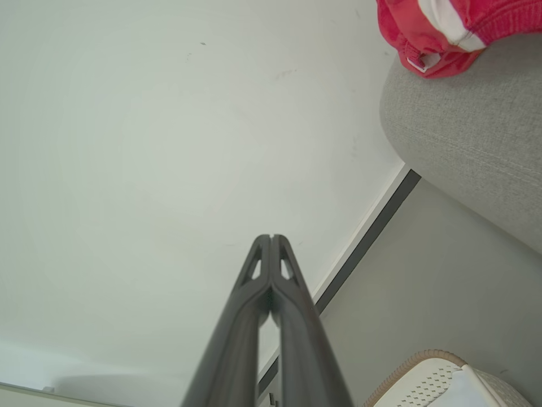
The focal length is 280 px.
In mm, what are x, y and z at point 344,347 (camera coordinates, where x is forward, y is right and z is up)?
(732, 205, -401)

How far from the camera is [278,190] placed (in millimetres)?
691

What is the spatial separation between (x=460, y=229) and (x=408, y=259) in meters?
0.142

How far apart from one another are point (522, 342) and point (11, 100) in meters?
1.008

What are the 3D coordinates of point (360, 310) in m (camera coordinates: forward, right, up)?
(0.738, 0.248, -0.298)

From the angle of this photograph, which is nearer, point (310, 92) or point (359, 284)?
point (310, 92)

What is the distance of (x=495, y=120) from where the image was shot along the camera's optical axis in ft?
0.679

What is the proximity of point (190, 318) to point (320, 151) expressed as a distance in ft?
2.105

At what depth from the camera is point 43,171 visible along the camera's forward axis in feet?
1.999

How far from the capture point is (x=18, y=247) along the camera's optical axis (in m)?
0.678

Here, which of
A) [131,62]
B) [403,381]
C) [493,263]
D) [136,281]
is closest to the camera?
[403,381]

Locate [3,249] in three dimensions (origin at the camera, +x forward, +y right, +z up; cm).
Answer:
(67.3, -68.3, -11.4)

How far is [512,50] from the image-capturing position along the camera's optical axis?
0.634ft

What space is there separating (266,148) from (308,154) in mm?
100

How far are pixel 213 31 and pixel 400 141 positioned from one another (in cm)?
40.5

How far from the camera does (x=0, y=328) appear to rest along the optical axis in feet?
2.564

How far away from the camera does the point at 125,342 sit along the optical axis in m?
0.867

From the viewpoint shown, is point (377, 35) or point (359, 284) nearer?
point (377, 35)

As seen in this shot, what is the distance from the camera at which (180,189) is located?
26.15 inches

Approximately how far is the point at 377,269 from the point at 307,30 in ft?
1.951

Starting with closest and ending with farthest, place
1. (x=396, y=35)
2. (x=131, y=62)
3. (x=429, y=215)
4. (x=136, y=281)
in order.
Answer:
(x=396, y=35) → (x=131, y=62) → (x=429, y=215) → (x=136, y=281)

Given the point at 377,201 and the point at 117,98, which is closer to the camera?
the point at 117,98

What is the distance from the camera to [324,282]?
828 millimetres
